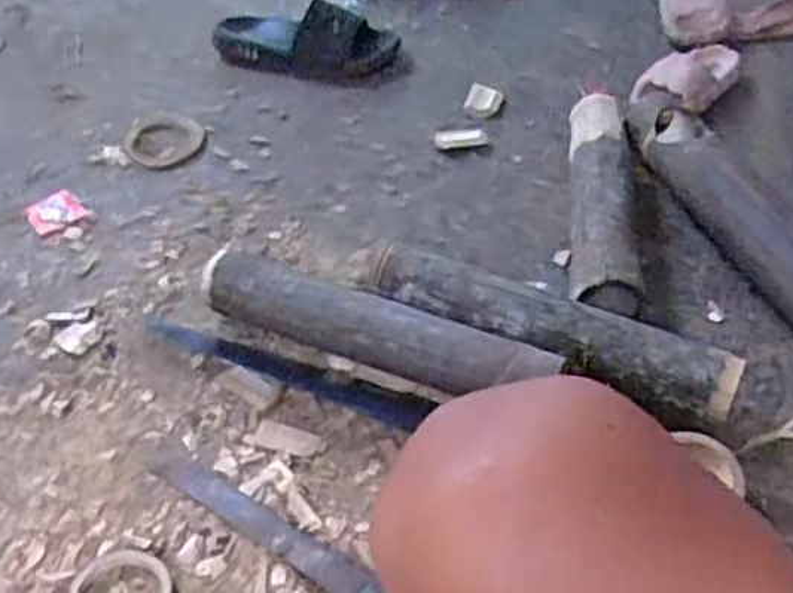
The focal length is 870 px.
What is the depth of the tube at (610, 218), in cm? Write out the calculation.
Edge pixels: (606, 93), (605, 309)
True size ≈ 23.9 cm
Apparent size = sqrt((606 - 605)^2 + (309 - 93)^2) = 216 px
Distance = focal length * true size / apparent size = 870 * 23.9 / 216 = 96.3 cm
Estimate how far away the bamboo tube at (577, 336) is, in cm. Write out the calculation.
Edge pixels: (363, 274), (733, 399)
True size ≈ 37.2 cm
Apparent size = sqrt((733 - 363)^2 + (399 - 274)^2) = 391 px
Distance = focal length * true size / apparent size = 870 * 37.2 / 391 = 82.8 cm
